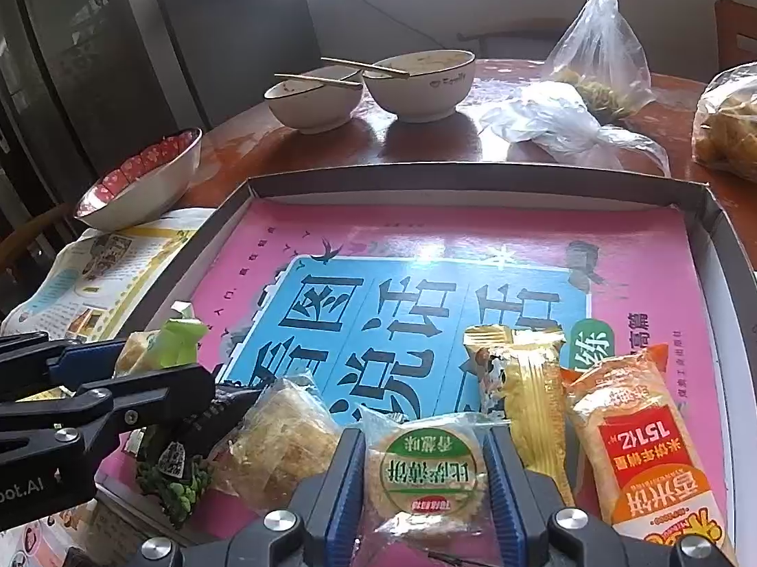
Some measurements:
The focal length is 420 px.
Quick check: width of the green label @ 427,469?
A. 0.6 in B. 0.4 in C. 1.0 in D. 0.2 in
C. 1.0 in
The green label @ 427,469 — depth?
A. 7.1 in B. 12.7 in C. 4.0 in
C. 4.0 in
